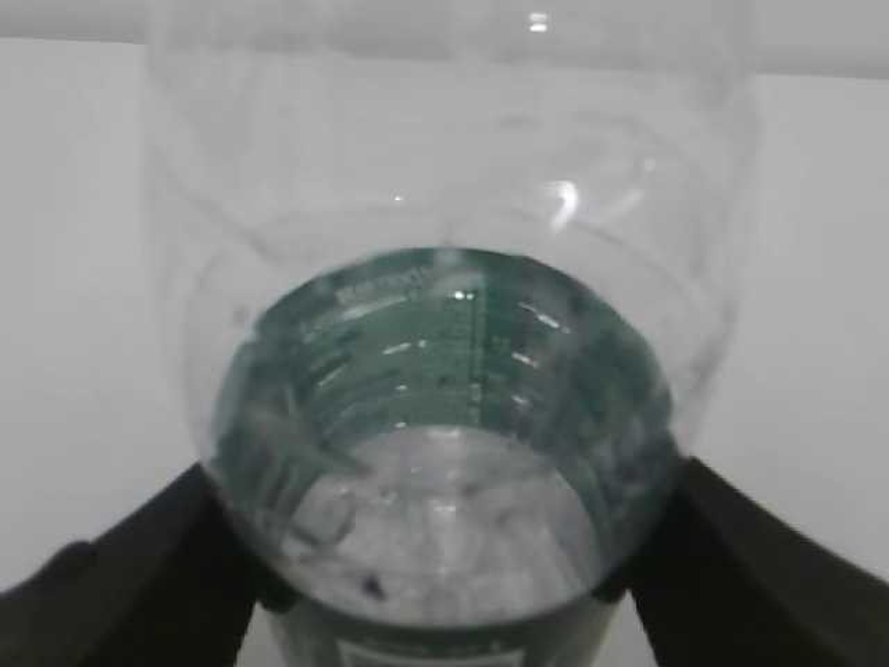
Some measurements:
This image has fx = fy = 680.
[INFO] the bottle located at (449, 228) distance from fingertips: 0.142 m.
